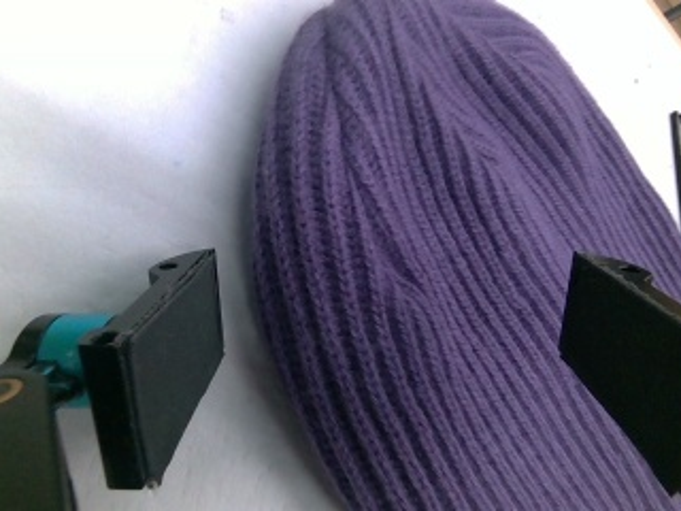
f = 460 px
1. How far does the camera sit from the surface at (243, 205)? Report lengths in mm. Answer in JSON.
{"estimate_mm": 111}
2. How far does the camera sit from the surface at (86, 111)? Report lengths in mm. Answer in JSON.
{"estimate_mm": 95}
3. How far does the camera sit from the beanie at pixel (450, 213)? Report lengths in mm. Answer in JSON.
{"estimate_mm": 121}
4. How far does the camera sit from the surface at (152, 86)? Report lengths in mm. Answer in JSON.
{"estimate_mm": 104}
